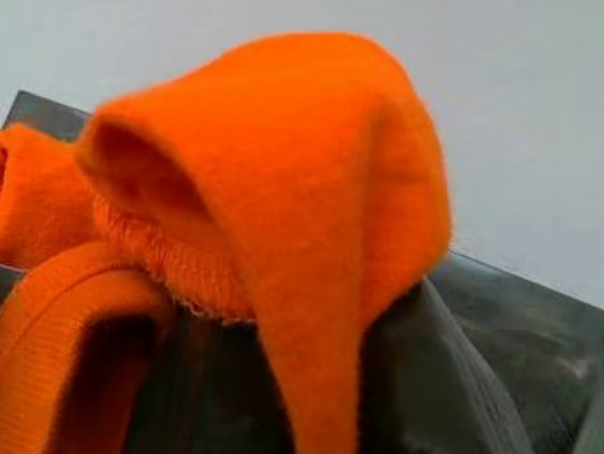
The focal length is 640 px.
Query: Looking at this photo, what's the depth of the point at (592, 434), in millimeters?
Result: From where the picture was taken, the point at (592, 434) is about 328mm away.
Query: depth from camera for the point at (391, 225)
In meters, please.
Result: In camera coordinates, the point at (391, 225) has a depth of 0.065m.
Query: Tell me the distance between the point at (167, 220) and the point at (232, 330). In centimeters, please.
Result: Straight-line distance, the point at (167, 220) to the point at (232, 330): 1.5cm.
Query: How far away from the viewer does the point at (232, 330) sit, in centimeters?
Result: In camera coordinates, the point at (232, 330) has a depth of 6.1cm.
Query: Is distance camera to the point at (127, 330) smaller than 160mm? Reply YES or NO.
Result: YES.
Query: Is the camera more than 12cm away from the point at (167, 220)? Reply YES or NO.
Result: NO.
